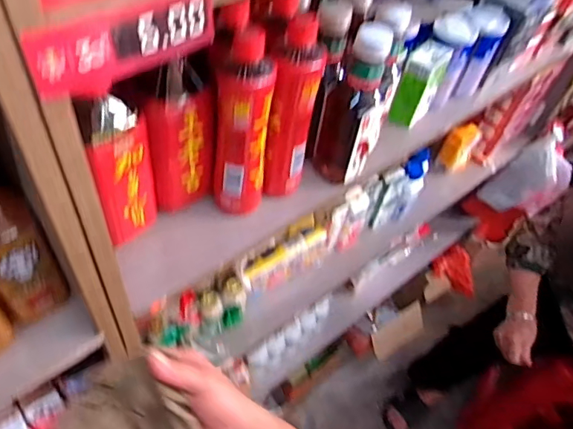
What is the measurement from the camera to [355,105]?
0.595 m

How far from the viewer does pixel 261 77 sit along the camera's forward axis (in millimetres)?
477

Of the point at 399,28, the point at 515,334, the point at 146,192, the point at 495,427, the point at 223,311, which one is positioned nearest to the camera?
the point at 146,192

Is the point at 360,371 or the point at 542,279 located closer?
the point at 542,279

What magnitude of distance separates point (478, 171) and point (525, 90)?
205mm

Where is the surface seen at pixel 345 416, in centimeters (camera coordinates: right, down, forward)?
(17.6, 61.3, 140.9)

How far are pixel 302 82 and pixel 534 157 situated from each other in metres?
1.004

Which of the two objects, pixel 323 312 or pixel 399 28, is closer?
pixel 399 28

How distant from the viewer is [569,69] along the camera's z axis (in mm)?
1205

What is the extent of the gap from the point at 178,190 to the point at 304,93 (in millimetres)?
185

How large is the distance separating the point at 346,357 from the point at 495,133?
73.4cm

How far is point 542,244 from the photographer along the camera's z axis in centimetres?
107.9

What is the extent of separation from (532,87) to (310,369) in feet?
3.094

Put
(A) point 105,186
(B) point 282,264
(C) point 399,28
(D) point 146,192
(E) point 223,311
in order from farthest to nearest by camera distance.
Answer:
(B) point 282,264 → (E) point 223,311 → (C) point 399,28 → (D) point 146,192 → (A) point 105,186

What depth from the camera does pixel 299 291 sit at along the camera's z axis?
98.0cm

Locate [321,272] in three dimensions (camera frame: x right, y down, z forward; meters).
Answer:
(0.072, 0.123, 1.002)

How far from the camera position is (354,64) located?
0.572 meters

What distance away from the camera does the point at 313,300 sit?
1.055m

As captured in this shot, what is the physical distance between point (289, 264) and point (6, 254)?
22.04 inches

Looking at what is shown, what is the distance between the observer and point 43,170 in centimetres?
31.3

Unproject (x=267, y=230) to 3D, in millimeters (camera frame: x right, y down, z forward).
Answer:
(-27, 24, 676)

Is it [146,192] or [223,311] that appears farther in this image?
[223,311]

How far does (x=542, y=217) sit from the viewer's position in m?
1.078
